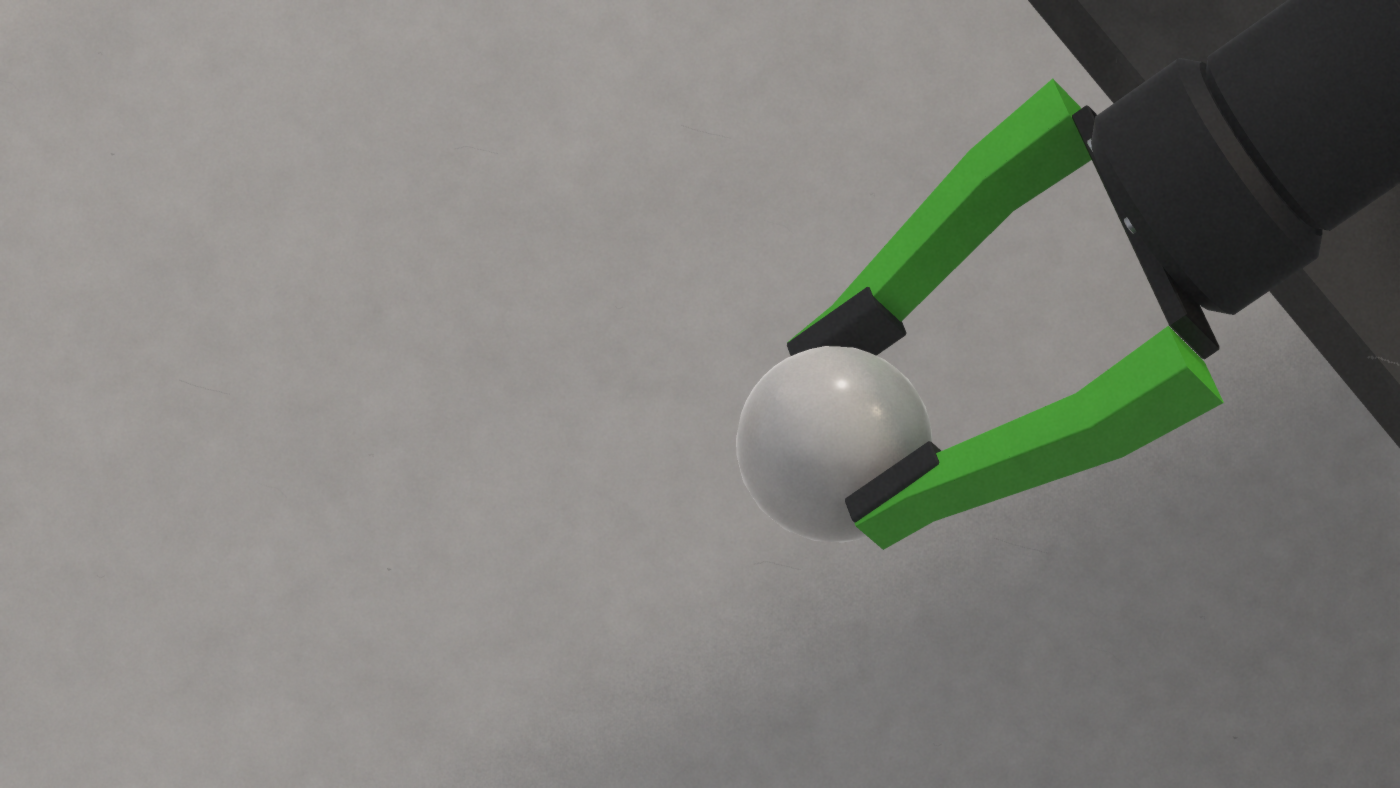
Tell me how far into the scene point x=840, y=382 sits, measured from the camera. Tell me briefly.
About 124 centimetres.

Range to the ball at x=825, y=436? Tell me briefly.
I'd estimate 123 centimetres.

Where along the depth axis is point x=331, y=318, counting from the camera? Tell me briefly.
It's roughly 223 centimetres from the lens.

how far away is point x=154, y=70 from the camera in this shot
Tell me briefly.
Roughly 232 centimetres.

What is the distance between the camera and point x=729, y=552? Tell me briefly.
Roughly 215 centimetres from the viewpoint.

